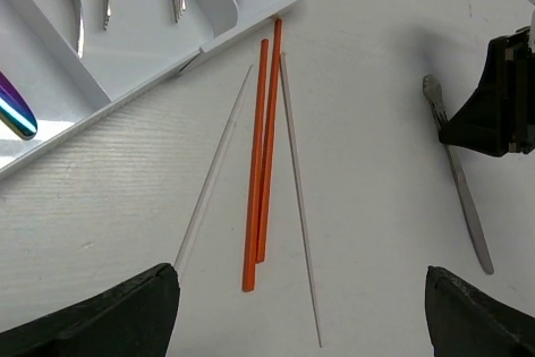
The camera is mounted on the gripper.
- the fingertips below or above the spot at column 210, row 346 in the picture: Above
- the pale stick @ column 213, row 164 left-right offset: 0.066 meters to the left
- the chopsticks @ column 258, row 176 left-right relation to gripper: Left
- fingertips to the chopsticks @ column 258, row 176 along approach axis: 0.152 meters
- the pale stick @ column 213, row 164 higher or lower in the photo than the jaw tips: Higher
